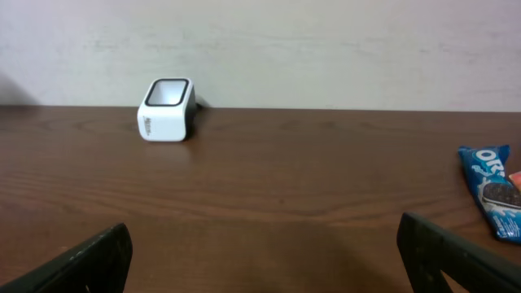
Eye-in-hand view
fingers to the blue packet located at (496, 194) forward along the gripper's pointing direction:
190 mm
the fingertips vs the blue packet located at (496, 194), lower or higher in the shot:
lower
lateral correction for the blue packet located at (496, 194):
right
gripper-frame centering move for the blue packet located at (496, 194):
right: 284 mm, down: 113 mm
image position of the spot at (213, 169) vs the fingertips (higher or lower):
higher
